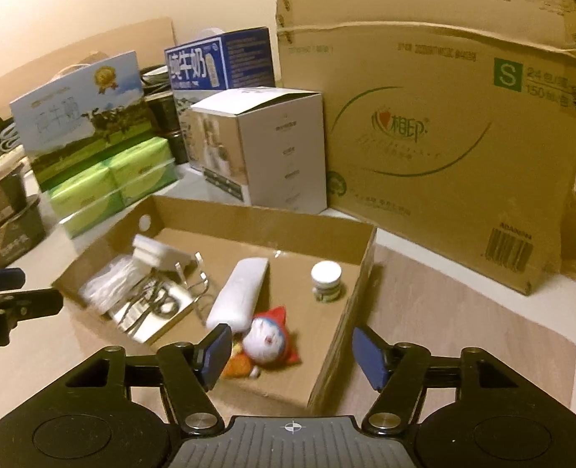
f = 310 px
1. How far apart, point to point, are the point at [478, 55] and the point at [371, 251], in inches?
9.1
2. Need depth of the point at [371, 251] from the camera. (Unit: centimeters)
31.3
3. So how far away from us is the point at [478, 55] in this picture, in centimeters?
22.0
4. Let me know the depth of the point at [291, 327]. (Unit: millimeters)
311
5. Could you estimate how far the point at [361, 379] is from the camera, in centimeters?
25.5
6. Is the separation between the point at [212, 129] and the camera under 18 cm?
No
